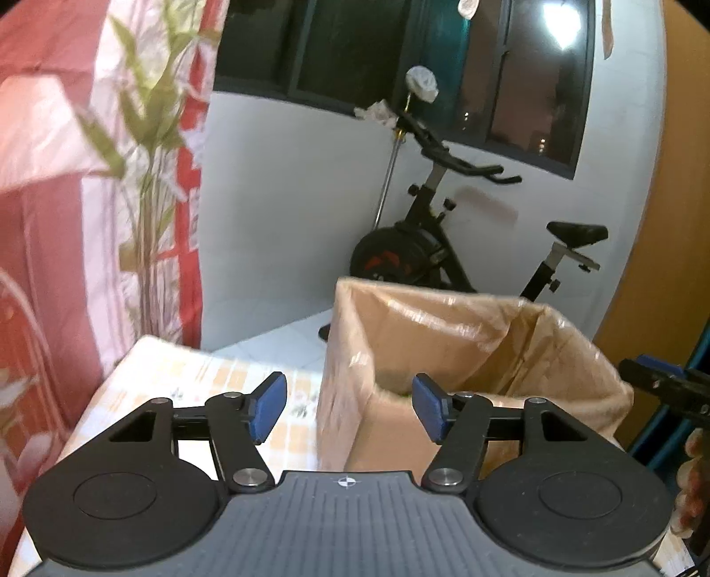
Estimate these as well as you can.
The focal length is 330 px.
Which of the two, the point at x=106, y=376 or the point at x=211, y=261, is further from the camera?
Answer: point at x=211, y=261
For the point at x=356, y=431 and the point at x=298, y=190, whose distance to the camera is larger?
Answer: point at x=298, y=190
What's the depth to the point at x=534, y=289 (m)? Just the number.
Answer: 1.109
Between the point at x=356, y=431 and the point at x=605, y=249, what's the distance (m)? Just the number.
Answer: 1.409
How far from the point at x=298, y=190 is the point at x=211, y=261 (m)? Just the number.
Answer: 0.456
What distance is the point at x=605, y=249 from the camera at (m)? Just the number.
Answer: 1.066
